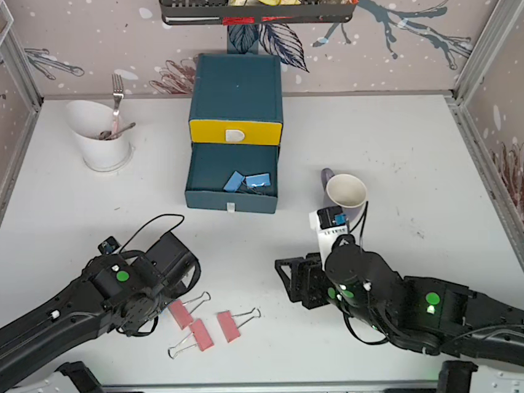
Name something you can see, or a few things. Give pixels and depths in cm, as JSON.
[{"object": "yellow drawer", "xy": [207, 131], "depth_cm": 90.1}, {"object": "metal fork", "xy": [119, 83], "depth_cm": 104.3}, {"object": "white utensil cup", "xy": [112, 150], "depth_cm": 102.6}]
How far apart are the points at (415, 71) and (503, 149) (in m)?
0.295
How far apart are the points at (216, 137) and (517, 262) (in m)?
0.673
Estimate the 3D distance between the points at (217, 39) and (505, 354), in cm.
89.6
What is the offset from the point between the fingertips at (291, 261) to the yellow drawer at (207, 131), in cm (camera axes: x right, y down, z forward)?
-14.9, -22.1, 14.2
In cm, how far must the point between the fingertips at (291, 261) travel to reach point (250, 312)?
17.3
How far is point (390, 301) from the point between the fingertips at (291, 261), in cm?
22.8
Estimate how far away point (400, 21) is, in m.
1.133
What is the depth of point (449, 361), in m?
0.697
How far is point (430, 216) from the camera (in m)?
0.995
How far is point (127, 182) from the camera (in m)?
1.072
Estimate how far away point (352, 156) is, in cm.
109.8
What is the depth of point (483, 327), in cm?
49.7
